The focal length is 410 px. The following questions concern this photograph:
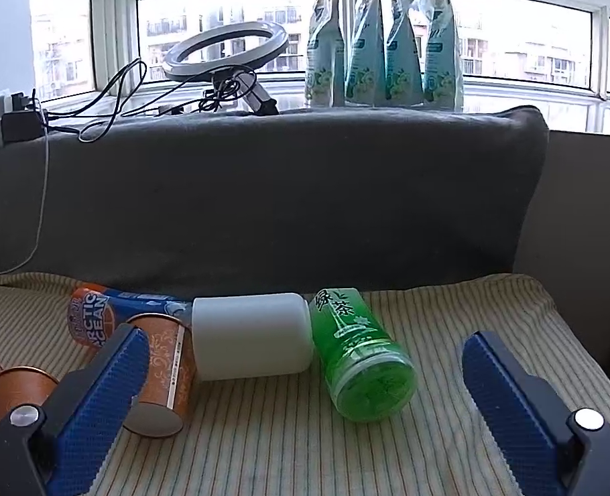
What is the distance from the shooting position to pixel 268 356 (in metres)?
0.329

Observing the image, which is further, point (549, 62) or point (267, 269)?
point (549, 62)

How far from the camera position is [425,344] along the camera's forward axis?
379 millimetres

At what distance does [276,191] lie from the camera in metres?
0.470

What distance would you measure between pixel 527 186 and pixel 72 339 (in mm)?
566

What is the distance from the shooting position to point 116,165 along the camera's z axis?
0.452m

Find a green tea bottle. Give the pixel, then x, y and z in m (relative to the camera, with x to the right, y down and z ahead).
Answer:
(362, 354), at (0.041, 0.076, 0.287)

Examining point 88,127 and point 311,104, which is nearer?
point 88,127

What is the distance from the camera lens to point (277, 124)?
447mm

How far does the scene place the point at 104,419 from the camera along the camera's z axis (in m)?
0.085

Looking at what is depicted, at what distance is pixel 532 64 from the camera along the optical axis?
1.116 m

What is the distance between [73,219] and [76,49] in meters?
0.809

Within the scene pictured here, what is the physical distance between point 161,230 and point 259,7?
93.1 cm

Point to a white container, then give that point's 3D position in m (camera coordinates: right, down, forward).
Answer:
(252, 336), at (-0.042, 0.071, 0.325)

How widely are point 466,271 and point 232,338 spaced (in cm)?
33.5

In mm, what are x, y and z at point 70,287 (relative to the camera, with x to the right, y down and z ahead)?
(-310, 57, 483)

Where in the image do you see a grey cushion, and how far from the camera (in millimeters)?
(252, 196), 471 millimeters

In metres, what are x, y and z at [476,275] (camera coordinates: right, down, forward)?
(0.229, 0.039, 0.520)

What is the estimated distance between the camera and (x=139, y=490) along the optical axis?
0.787 feet

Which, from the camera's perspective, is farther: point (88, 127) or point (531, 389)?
point (88, 127)
